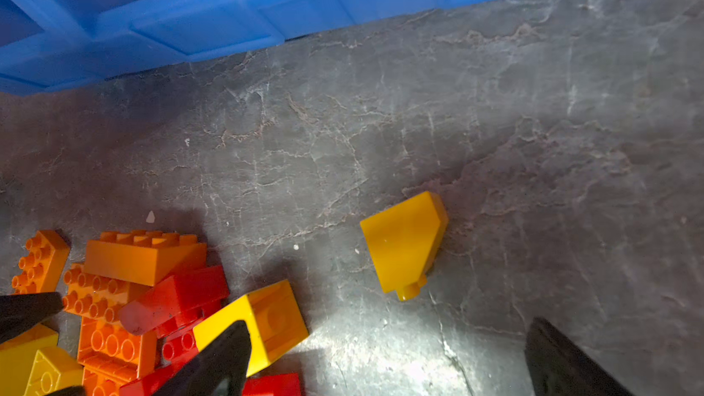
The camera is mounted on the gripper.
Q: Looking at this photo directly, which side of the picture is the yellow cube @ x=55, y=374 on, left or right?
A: left
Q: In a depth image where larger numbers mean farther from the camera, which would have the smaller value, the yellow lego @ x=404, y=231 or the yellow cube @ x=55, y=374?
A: the yellow lego
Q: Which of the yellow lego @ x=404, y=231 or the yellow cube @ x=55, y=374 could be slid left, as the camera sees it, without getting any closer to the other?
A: the yellow cube
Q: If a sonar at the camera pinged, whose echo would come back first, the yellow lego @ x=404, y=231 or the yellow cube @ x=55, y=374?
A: the yellow lego
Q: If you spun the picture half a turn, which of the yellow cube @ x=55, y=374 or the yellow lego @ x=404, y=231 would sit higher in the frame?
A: the yellow cube
